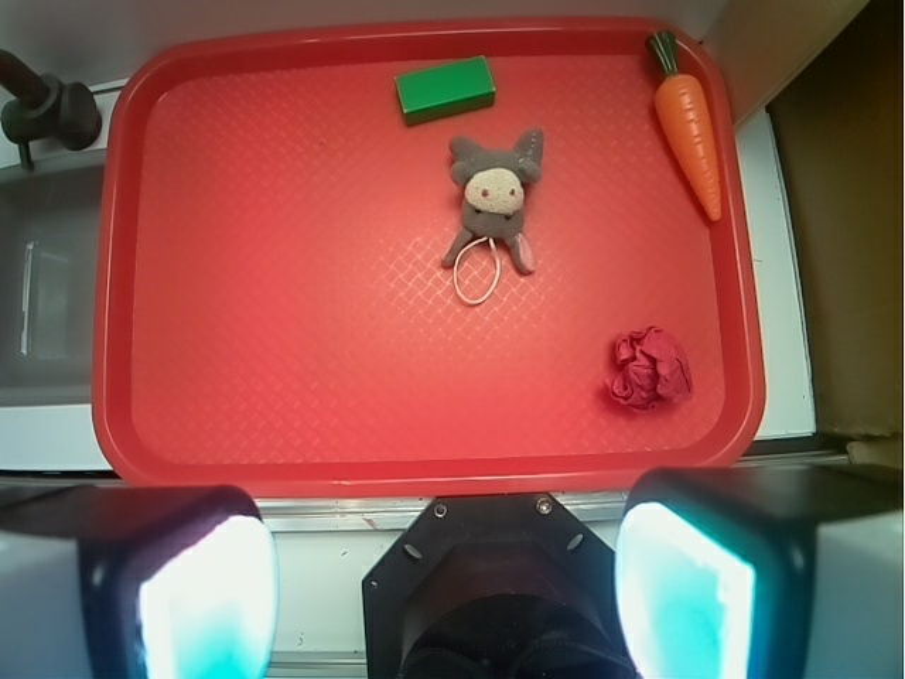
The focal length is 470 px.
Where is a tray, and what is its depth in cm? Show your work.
Location: (283, 326)
Opposite edges: (98, 269), (748, 247)
Apparent size = sqrt((748 - 98)^2 + (269 - 247)^2) = 650 px
Actual size ≈ 40.5 cm
Distance from the camera = focal length * actual size / apparent size = 470 * 40.5 / 650 = 29.3 cm
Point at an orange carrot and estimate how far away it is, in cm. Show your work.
Location: (689, 128)
Opposite edges: (664, 132), (710, 120)
Apparent size = sqrt((710 - 664)^2 + (132 - 120)^2) = 48 px
Actual size ≈ 2.8 cm
Distance from the camera = focal length * actual size / apparent size = 470 * 2.8 / 48 = 27.4 cm
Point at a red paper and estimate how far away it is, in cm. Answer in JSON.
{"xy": [649, 368], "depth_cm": 24.6}
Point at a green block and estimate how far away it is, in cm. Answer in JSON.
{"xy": [444, 89], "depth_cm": 29.4}
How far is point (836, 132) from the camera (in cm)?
24.5
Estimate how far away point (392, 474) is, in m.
0.275
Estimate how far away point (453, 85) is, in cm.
29.5
